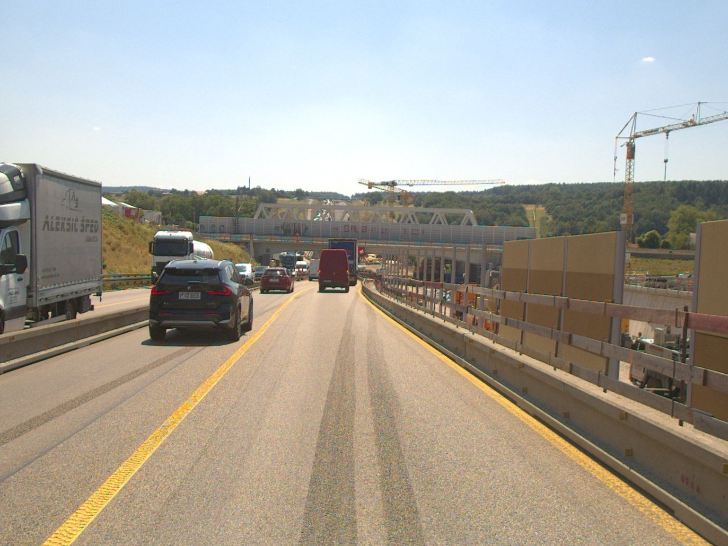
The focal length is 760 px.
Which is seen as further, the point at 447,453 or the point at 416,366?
the point at 416,366

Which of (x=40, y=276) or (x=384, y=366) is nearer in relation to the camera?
(x=384, y=366)

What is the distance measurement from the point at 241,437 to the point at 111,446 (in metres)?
1.13

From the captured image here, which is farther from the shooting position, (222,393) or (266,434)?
(222,393)

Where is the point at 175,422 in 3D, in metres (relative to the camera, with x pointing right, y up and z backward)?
(-1.89, -1.43, -7.61)

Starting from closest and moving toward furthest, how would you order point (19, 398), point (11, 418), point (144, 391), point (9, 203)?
point (11, 418) < point (19, 398) < point (144, 391) < point (9, 203)

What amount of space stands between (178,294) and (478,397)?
6926mm

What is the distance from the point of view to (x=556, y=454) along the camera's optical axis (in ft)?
21.5

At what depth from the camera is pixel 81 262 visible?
1697cm

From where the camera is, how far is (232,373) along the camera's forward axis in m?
11.1

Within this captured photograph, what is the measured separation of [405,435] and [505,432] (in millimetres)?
1020

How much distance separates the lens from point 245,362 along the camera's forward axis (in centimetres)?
1236

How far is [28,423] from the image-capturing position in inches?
296

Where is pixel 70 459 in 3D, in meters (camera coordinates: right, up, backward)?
(-2.34, -1.41, -6.02)

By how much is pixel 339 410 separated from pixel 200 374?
327 centimetres

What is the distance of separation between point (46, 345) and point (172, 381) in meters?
3.35

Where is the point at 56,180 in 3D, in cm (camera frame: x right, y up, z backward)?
(-640, 183, -1565)

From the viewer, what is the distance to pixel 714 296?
17.7 meters

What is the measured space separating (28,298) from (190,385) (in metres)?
5.99

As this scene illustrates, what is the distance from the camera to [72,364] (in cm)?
1183

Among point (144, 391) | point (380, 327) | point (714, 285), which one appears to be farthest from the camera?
point (380, 327)

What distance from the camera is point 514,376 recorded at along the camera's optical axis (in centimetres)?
955

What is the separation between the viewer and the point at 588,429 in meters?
6.94
